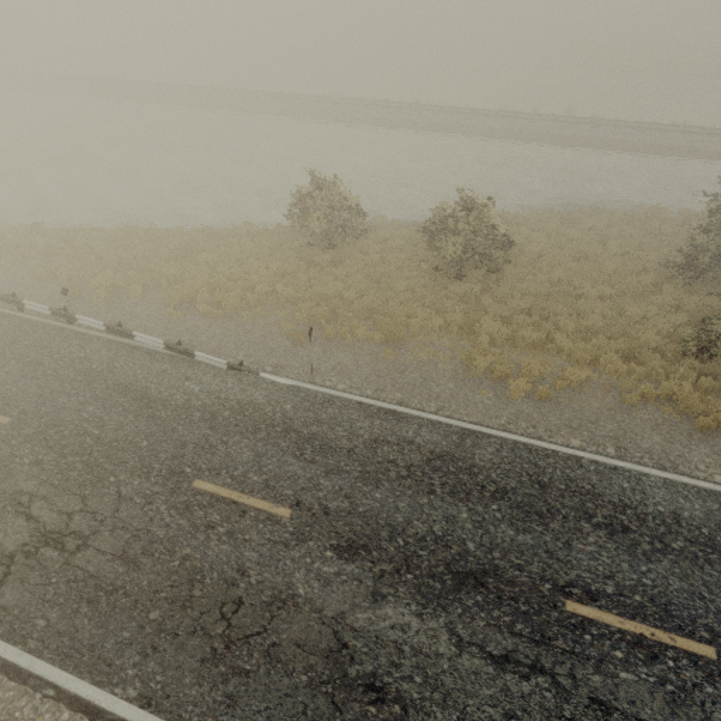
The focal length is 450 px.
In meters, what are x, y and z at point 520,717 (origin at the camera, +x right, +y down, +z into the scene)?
(2.32, 5.21, 7.04)

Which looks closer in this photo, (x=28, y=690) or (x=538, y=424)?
(x=28, y=690)

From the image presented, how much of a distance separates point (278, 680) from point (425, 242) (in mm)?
13449

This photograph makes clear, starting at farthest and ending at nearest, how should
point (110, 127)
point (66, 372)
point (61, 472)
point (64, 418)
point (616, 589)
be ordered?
point (110, 127) > point (66, 372) > point (64, 418) > point (61, 472) > point (616, 589)

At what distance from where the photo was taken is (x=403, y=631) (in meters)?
7.76

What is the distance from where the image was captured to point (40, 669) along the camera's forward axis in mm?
7132

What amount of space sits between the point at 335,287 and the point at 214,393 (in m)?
6.20

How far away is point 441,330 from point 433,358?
165 centimetres

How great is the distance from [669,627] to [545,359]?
22.8 feet

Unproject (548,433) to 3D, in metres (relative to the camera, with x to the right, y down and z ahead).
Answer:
(4.58, 1.74, 11.45)

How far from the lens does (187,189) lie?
79.0 feet

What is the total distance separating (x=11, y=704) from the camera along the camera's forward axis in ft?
22.6

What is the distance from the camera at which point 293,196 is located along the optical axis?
16030 mm

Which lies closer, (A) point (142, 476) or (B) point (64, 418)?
(A) point (142, 476)

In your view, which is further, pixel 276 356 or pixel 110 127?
pixel 110 127

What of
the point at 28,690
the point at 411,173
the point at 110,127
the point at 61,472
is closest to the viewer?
the point at 28,690

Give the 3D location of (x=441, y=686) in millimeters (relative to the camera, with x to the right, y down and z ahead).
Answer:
(1212, 4962, 7249)

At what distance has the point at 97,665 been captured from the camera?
721cm

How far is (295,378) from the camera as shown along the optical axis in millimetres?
12466

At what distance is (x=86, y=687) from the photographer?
7003 mm

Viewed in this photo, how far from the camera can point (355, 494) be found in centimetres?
958
